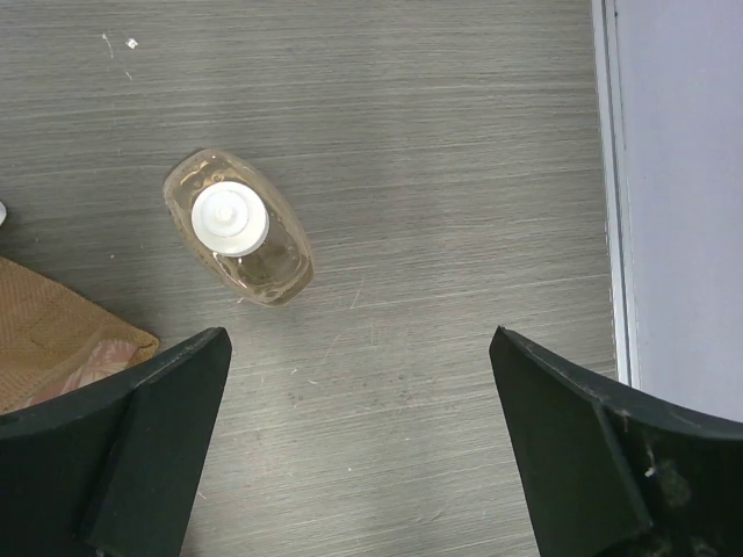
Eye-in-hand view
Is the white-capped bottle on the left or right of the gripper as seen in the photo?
left

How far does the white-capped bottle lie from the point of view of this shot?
about 7 in

